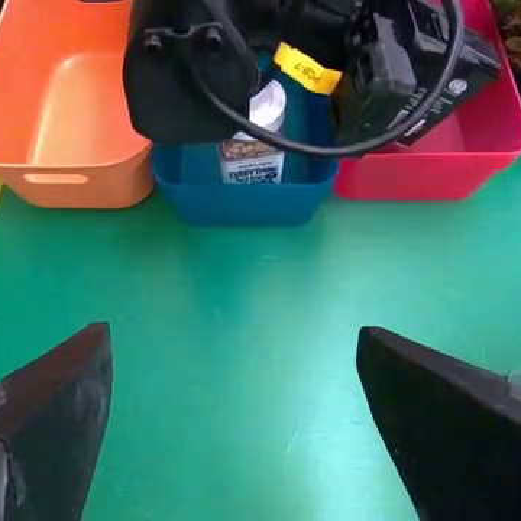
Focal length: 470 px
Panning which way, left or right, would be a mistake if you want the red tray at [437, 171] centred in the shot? Left
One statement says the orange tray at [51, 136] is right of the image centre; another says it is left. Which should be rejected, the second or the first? The first
